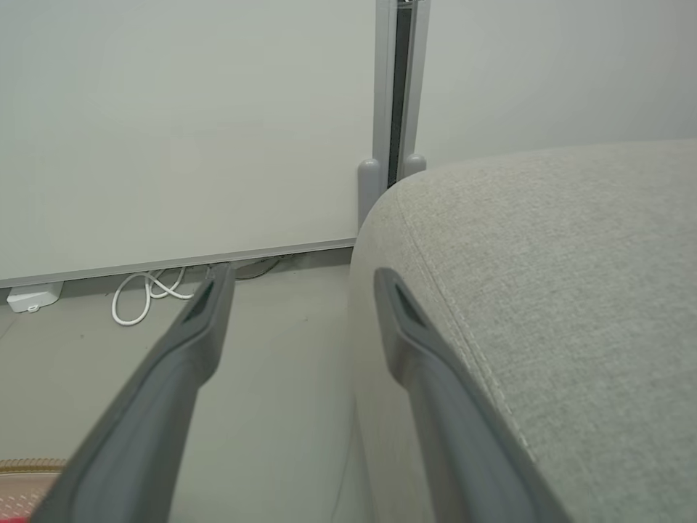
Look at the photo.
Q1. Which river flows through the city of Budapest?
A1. The Danube

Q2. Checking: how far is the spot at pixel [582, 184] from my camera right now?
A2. 271 mm

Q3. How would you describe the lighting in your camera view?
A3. The lighting is soft and even, without harsh shadows.

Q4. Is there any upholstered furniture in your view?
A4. Yes, there is.

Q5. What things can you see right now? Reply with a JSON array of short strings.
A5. ["two grey gripper fingers", "light grey fabric seat or cushion", "white panels with grey edges", "looped white cable", "dark cable", "white box-like object on the floor", "grey floor", "pinkish item with a gold-coloured edge"]

